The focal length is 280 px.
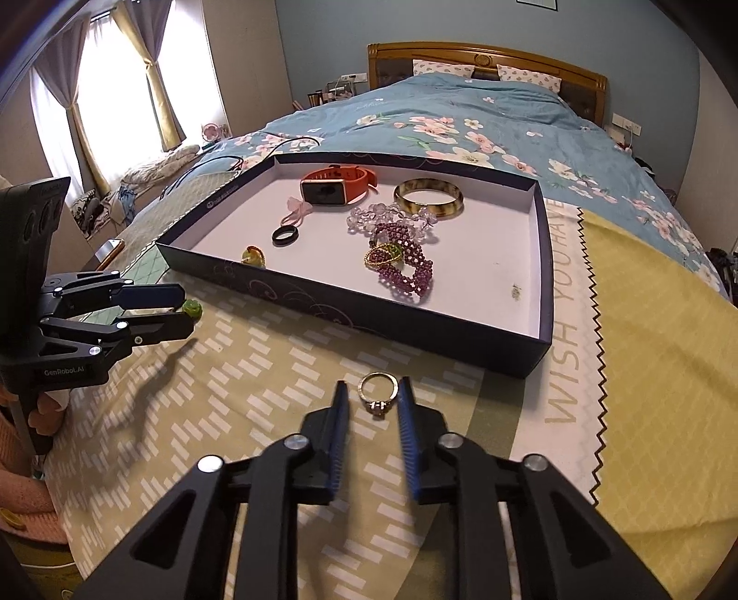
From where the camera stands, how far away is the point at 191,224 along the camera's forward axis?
224mm

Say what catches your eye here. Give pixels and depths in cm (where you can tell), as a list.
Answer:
- yellow cloth [655, 369]
- orange smartwatch [330, 187]: 22.6 cm
- amber bangle [429, 198]
- tray [369, 318]: 13.9 cm
- small stone [379, 407]: 12.2 cm

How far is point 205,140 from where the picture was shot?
1.805 m

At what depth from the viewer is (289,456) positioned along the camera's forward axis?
69 millimetres

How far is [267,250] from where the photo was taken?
0.688 feet

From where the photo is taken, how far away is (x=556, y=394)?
116 mm

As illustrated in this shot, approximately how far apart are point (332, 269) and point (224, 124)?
2.561 m

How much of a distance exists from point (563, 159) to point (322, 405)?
90.6 centimetres

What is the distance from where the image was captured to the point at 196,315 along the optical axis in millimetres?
170

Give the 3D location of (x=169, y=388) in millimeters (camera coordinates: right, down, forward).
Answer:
(-122, 42, 138)

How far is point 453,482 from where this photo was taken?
0.215ft

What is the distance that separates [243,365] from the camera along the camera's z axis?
146 mm

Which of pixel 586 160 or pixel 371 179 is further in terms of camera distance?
pixel 586 160

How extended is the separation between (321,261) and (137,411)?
0.540 feet

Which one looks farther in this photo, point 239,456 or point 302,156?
point 302,156

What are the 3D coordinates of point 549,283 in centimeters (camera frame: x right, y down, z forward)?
(9.3, -1.9, 12.5)

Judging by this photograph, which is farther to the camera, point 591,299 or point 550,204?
point 550,204

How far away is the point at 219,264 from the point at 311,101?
8.166 ft
